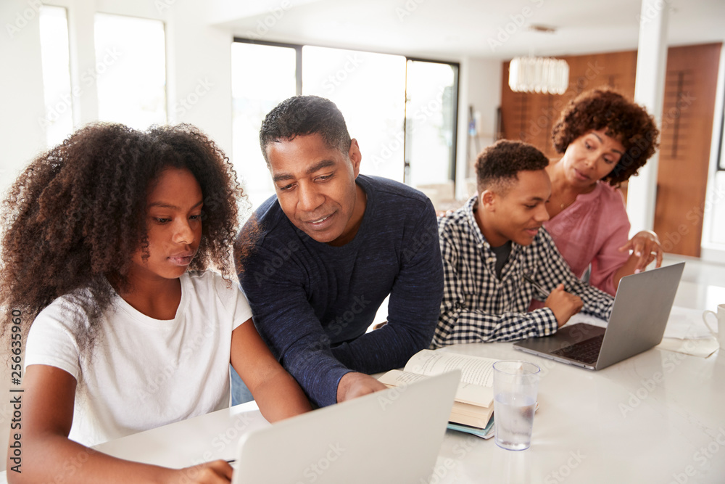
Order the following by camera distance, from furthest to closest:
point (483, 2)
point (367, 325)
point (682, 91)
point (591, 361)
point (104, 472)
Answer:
point (682, 91) > point (483, 2) > point (367, 325) > point (591, 361) > point (104, 472)

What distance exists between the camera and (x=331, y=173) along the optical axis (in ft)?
3.92

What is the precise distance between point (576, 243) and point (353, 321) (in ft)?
3.37

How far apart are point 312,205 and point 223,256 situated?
266mm

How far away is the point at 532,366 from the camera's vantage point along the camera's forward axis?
1026 millimetres

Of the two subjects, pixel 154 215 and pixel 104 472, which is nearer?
pixel 104 472

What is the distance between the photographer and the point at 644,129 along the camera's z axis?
80.4 inches

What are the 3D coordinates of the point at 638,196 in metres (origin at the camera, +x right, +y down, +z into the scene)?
(1.80, -0.30, 3.74)

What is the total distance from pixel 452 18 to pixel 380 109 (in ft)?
6.94

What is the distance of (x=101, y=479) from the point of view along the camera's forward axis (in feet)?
2.65

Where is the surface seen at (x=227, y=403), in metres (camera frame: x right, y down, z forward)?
(-0.29, 0.35, 1.24)

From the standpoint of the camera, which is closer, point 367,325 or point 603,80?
point 367,325

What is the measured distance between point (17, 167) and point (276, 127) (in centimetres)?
376

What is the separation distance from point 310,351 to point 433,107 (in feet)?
22.7

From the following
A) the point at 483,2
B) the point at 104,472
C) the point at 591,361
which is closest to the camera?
the point at 104,472

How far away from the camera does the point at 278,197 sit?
4.12ft

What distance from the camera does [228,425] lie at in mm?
1028

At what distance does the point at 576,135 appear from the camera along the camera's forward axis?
2.13 metres

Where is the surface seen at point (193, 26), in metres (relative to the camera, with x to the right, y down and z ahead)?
(-1.51, -1.92, 5.09)

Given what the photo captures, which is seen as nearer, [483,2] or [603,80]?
[483,2]

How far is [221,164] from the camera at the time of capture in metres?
1.24

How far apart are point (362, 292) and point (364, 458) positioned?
77 centimetres

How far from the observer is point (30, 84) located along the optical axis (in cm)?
412
